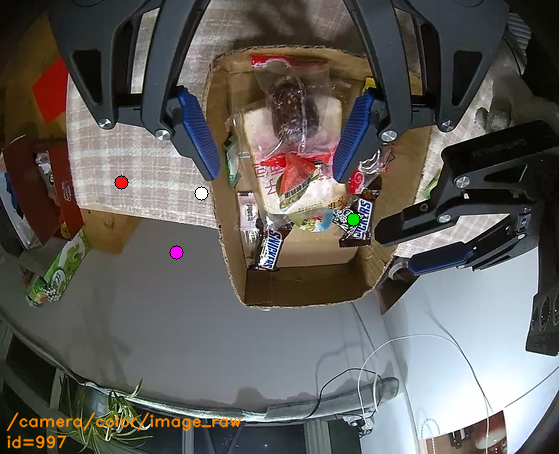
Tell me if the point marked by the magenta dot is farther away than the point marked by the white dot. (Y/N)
Y
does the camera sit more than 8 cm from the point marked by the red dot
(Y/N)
Y
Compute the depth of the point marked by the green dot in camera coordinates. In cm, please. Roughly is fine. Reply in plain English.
Around 22 cm.
